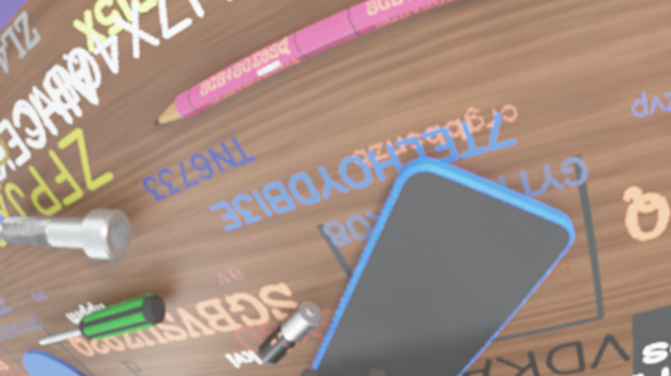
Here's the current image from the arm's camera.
Say whether the screwdriver @ (116, 320) is less than 30 centimetres from the pincer tips. Write 1 for yes and 0 for no.
Answer: 1
How far ahead of your fingertips is the phone @ (437, 281), counting only the way the gripper faces? Round it.
Answer: 9 centimetres
Relative to my gripper, is the phone @ (437, 281) on the left or the right?
Answer: Right
How far would my fingertips travel in a straight line to get to the point at (657, 30)? Round it.
Answer: 15 centimetres
Going 23 centimetres along the direction the fingers point: short of the bolt @ (74, 232) still? Write 1 for yes and 0 for no.
Answer: 0
The pencil @ (348, 28) vs. the battery @ (290, 332) — which is nearer the gripper?
Answer: The pencil
State the lateral offset of the bolt @ (74, 232) with respect to the gripper tips. Round it.
Answer: 14 centimetres to the left
